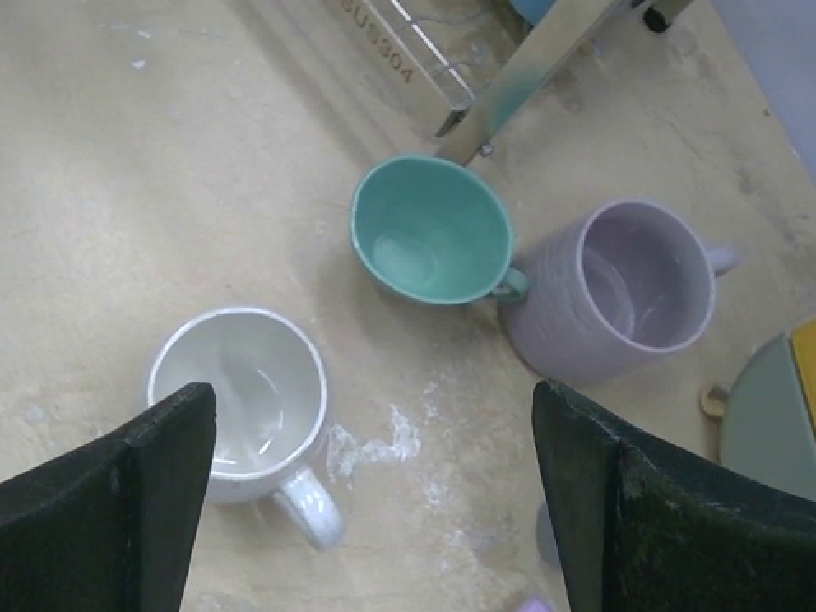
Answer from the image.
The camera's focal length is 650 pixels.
Operator: If the photo were flipped upside down, which of the lilac cup at (612,287) or the white cup at (242,402) would end up nearer the bottom edge?
A: the lilac cup
B: the white cup
Robot: A
Operator: If you crop this photo a little at a time from the bottom edge, which of the lilac cup at (612,287) or the white cup at (242,402) gets cut off first?
A: the white cup
B: the lilac cup
Robot: A
Operator: After exchanging the two side halves of this picture, would the left half contain the lilac cup at (612,287)?
A: no
B: yes
Robot: B
Operator: In photo terms, if a rope tied to the lilac cup at (612,287) is pulled leftwards, does the lilac cup at (612,287) move away from the centre or toward the centre?
A: away from the centre
B: toward the centre
Robot: B
Operator: Coming at the teal cup at (430,229) from the same side as the white cup at (242,402): is that the right or left in the camera image?
A: right
B: left
Robot: B
Operator: If the gripper moved a little to the right in this view, would it get closer to the white cup at (242,402)?
A: yes
B: no
Robot: B
